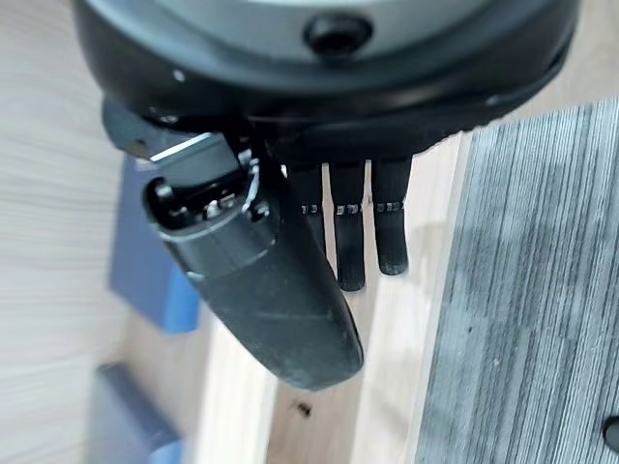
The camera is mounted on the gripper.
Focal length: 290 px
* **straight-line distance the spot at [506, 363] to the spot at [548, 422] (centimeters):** 10.4
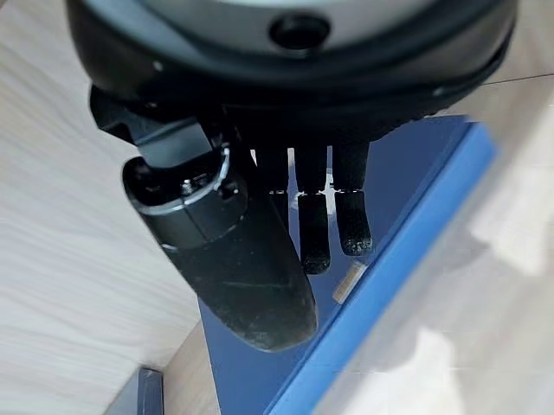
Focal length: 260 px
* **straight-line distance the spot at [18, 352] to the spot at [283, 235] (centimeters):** 44.3
